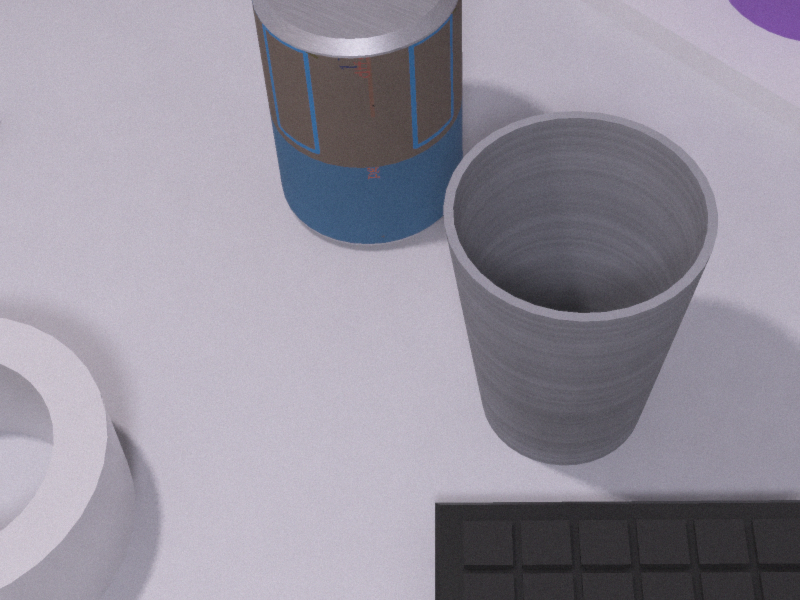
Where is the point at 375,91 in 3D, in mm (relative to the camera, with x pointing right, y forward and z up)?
(-8, 485, 72)

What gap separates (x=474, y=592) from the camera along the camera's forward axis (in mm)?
450

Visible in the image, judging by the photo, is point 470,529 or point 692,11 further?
point 692,11

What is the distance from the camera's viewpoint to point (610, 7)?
0.625 meters

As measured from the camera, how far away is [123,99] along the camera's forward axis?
0.612 meters

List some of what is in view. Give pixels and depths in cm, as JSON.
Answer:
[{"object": "cup", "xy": [577, 251], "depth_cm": 49.4}]

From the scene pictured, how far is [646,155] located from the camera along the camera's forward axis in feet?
1.479

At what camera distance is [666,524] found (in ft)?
1.516

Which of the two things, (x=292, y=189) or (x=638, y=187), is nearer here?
(x=638, y=187)

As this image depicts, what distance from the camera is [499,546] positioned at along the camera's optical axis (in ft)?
1.508

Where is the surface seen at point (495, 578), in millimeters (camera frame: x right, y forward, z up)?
(31, 453, -90)

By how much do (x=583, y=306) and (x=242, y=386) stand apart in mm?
129

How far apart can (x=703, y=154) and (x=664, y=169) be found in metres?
0.139

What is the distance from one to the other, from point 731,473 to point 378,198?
16.3cm

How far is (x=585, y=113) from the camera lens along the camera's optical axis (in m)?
0.452

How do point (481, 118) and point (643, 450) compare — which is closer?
point (643, 450)

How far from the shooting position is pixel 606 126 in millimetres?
451

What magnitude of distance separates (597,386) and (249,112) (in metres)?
0.232
